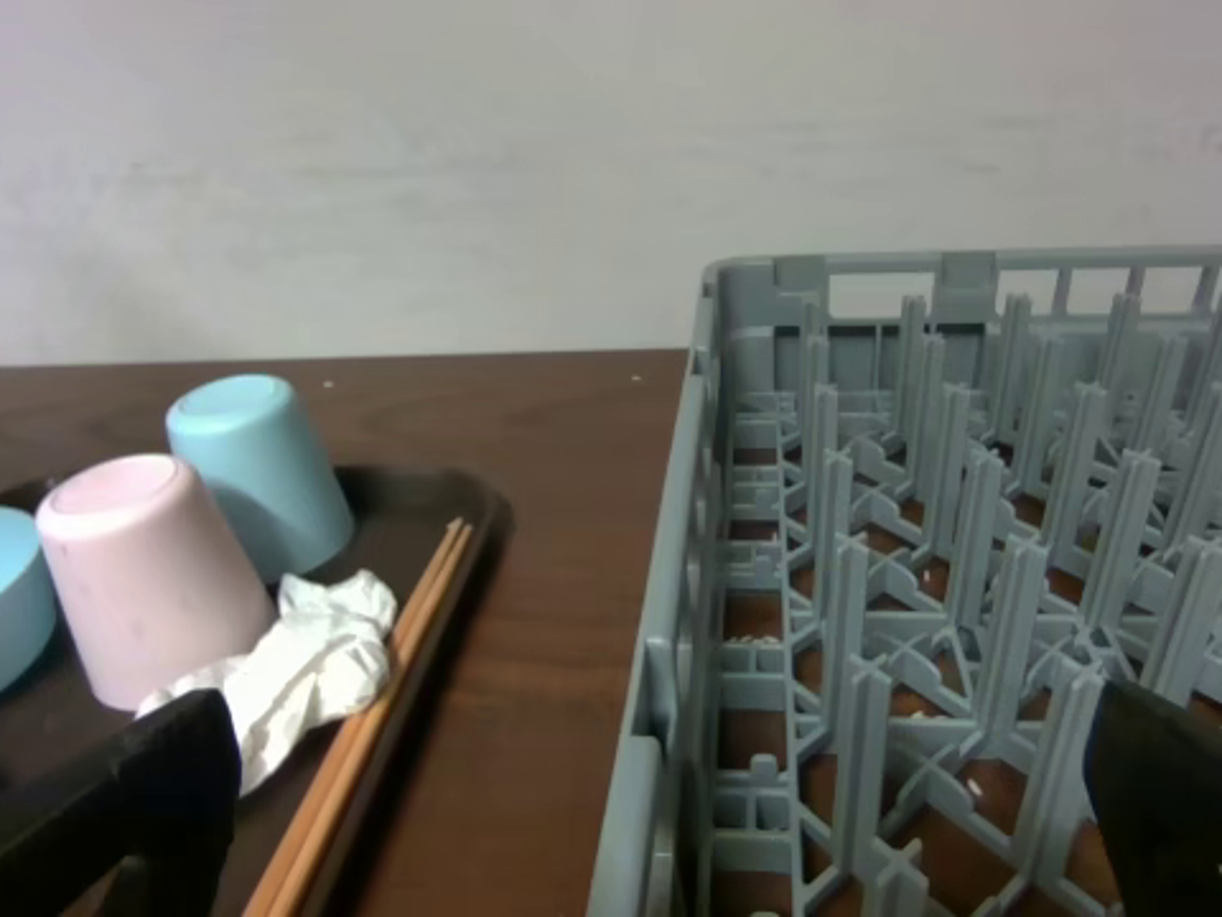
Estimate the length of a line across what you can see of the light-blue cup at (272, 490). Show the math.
Physical span ≈ 9.9 cm
Edge pixels: (211, 382), (316, 566)
Span in pixels = √((316 - 211)² + (566 - 382)²) = 212 px
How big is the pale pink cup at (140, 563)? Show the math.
Physical span ≈ 8.8 cm
Edge pixels: (92, 467), (193, 667)
Span in pixels = √((193 - 92)² + (667 - 467)²) = 224 px
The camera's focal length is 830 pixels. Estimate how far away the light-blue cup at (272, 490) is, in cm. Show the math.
Depth = focal length · physical span / span in pixels = 830 · 9.9 / 212 = 38.8 cm
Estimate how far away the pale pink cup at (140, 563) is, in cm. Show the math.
Depth = focal length · physical span / span in pixels = 830 · 8.8 / 224 = 32.6 cm
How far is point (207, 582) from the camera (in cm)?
32.7
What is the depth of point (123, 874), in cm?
7.2
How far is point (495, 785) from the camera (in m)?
0.289
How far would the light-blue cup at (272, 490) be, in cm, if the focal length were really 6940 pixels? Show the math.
Depth = focal length · physical span / span in pixels = 6940 · 9.9 / 212 = 324.1 cm
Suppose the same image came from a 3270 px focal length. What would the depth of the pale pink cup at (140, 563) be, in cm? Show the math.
Depth = focal length · physical span / span in pixels = 3270 · 8.8 / 224 = 128.5 cm
